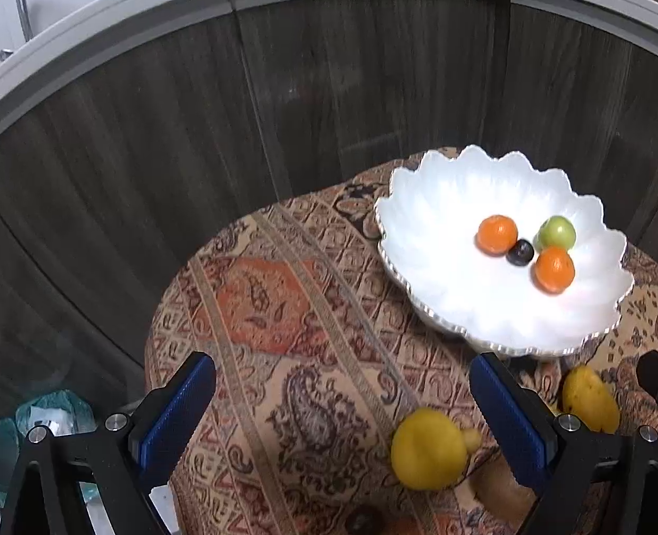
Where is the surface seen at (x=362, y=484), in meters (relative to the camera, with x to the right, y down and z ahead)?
(0.024, 0.167, 0.209)

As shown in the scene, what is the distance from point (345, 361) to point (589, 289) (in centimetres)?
27.2

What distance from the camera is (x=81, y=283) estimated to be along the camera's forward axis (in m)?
0.407

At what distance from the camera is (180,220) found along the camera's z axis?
436mm

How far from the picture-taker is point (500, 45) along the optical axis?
42.2 centimetres

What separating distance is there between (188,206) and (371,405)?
1.165ft

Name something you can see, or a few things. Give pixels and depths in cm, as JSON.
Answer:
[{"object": "paisley orange-and-brown tablecloth", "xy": [263, 305], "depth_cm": 33.2}, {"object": "small dark fruit", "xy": [364, 521], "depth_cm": 17.4}, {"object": "round yellow lemon", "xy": [426, 449], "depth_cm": 18.1}]

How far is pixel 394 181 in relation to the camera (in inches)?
13.37

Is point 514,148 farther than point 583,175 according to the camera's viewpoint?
Yes

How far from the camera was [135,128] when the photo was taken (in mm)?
316

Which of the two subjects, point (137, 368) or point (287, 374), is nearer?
point (287, 374)

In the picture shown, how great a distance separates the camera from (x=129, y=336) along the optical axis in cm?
52.6

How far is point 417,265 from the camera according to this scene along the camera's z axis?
31.7 cm

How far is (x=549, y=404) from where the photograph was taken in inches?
8.71

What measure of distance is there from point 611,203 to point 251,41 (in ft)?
1.884

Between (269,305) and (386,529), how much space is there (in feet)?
0.792

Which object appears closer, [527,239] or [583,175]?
[527,239]

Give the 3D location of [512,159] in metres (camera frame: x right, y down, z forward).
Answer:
(0.236, -0.139, 0.355)
